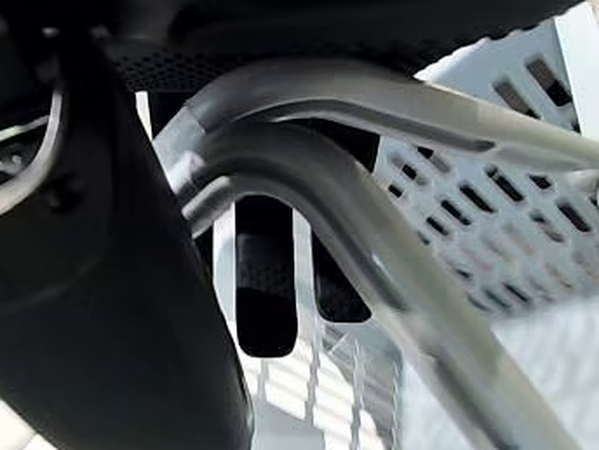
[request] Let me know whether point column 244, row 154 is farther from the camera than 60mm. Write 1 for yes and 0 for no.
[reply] 1
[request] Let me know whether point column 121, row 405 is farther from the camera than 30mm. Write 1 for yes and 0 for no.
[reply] 1
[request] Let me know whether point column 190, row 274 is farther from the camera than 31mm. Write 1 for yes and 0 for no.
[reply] 1
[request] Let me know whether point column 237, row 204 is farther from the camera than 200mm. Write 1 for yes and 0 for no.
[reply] 0
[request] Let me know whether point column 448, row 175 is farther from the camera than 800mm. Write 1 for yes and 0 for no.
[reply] 0
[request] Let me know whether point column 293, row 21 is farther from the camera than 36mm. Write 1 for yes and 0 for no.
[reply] 1
